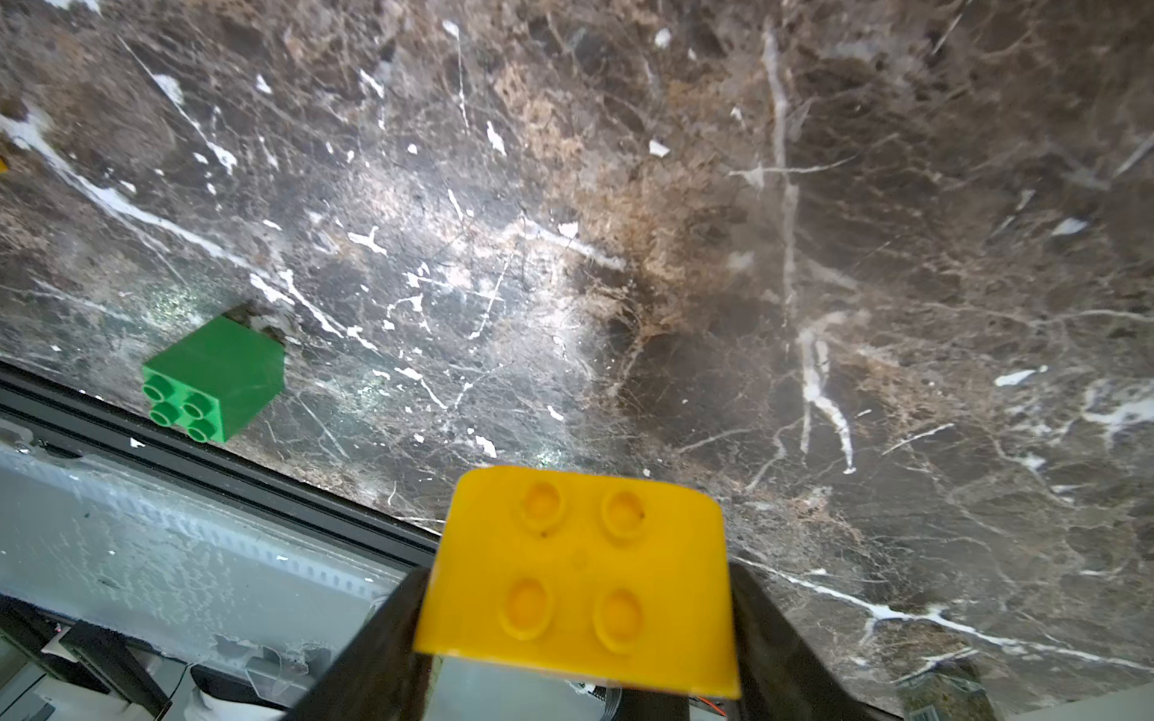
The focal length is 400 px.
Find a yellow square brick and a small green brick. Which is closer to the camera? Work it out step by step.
Yellow square brick: pixel (579, 584), depth ≈ 7.2 cm
Small green brick: pixel (214, 379), depth ≈ 17.4 cm
Compare the depths: 7.2 < 17.4
Closer: yellow square brick
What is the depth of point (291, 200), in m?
0.156
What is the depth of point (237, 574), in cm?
36.2
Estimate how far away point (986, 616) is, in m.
0.234
